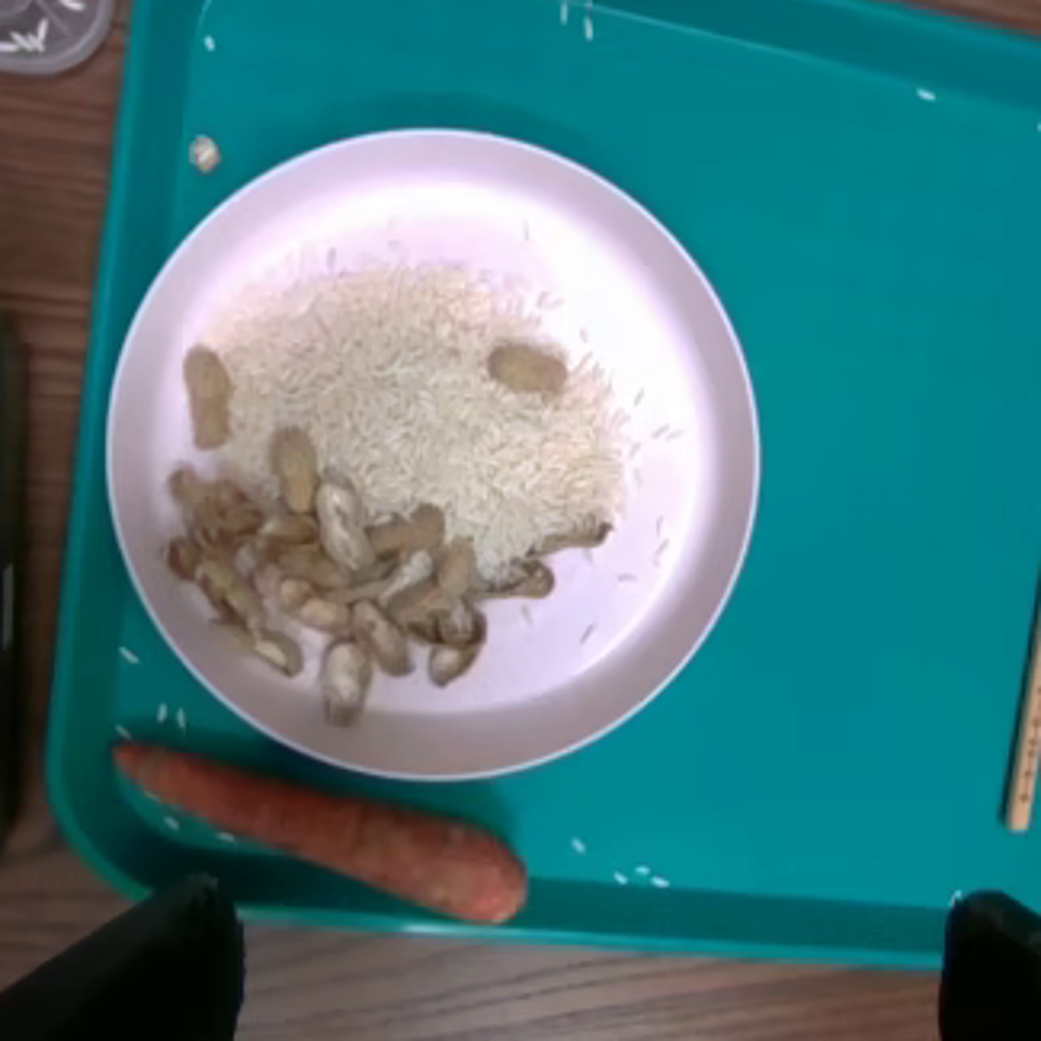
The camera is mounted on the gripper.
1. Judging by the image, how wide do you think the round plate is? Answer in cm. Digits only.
18.7
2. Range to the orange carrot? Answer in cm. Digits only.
30.3
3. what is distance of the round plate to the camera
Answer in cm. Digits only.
30.1
